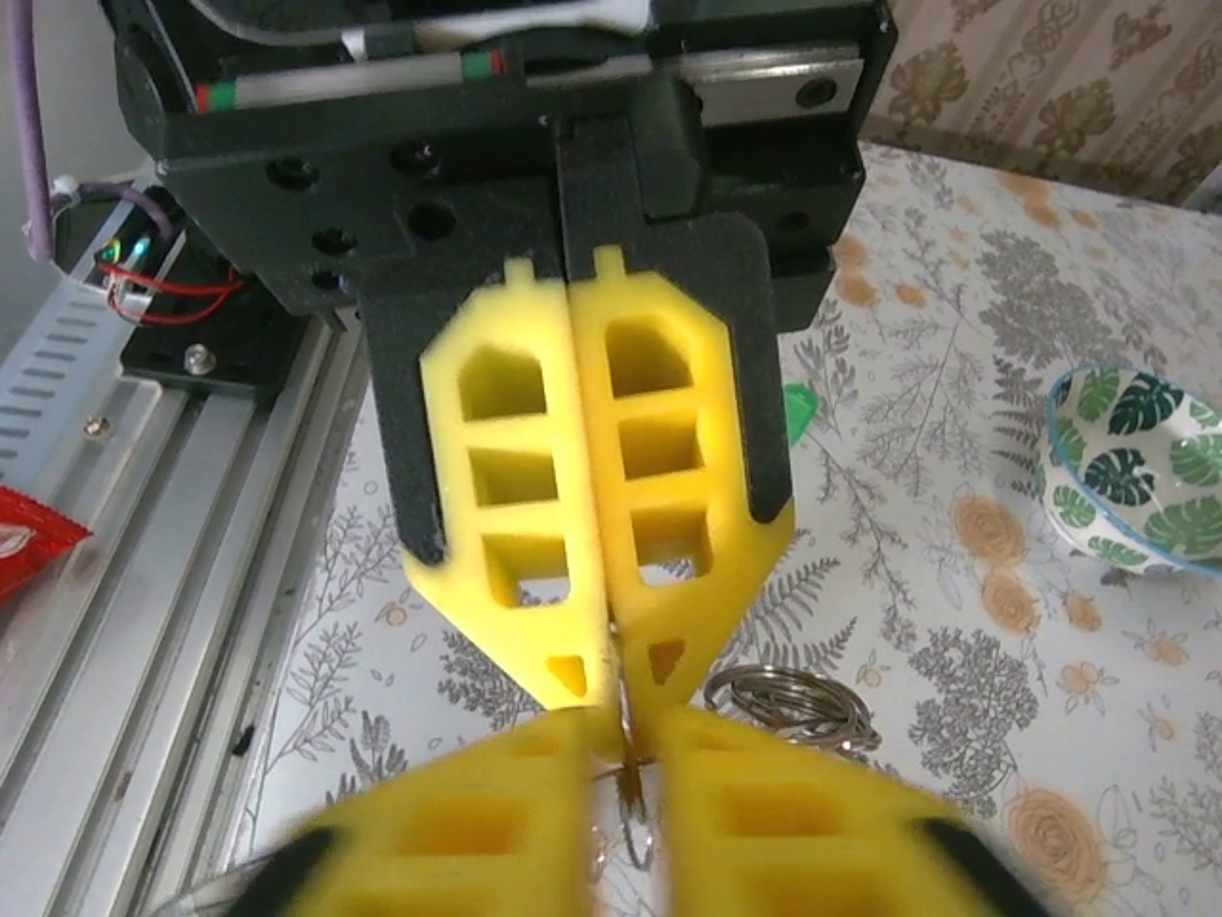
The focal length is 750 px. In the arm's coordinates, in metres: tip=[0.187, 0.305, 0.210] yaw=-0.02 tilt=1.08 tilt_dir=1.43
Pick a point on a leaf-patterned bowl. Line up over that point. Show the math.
Leaf-patterned bowl: at (1131, 457)
Spot straight below the gripper: (626, 742)
Error right in the picture ≈ 0.330 m
Error up in the picture ≈ 0.210 m
Picture right, in the arm's axes = (cos(yaw), sin(yaw)) = (cos(-0.02), sin(-0.02)) = (1.000, -0.020)
Picture up, in the arm's axes = (-sin(yaw), cos(yaw)) = (0.020, 1.000)
Move = error right * picture right + error up * picture up = 0.330 * (1.000, -0.020) + 0.210 * (0.020, 1.000) = (0.334, 0.203) m
Goal = tip + move = (0.187, 0.305) + (0.334, 0.203) = (0.521, 0.508) m
Distance to move = sqrt(0.334^2 + 0.203^2) = 0.391 m
Lined up already (within 0.02 m)? 0.391 >= 0.02, so no
